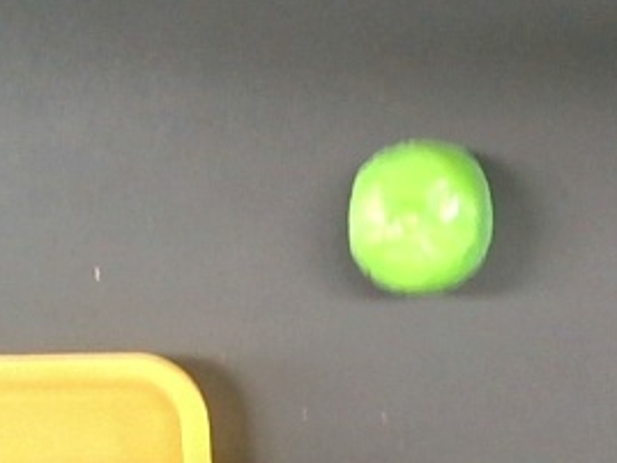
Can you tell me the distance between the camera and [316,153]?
0.467 meters

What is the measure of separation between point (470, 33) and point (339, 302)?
0.153 meters

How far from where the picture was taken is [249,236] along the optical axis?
47.6 centimetres

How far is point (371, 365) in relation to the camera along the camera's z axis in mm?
467

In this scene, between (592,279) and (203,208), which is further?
(203,208)

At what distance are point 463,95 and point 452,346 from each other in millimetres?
129

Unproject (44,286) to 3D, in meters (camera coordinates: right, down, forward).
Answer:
(-0.140, 0.030, 0.500)

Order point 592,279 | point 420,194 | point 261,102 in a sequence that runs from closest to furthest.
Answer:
1. point 420,194
2. point 592,279
3. point 261,102

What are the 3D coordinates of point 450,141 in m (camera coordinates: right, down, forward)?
(0.073, -0.046, 0.453)

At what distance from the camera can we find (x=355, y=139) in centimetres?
46.3

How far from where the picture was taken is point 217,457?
0.486 metres

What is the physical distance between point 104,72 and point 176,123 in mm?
46

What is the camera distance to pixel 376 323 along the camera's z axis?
46.5 cm

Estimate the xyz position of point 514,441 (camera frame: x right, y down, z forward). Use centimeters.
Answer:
(10.8, 11.0, 45.4)

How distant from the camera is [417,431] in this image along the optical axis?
1.521 ft

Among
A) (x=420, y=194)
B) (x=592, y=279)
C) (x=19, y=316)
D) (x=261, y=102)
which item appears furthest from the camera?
(x=19, y=316)

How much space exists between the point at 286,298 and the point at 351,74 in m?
0.120

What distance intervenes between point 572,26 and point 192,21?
19.4 centimetres

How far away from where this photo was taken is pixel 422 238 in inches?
15.29

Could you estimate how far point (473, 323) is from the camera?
45.5cm

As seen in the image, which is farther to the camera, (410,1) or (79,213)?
(79,213)

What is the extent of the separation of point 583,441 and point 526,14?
0.724ft
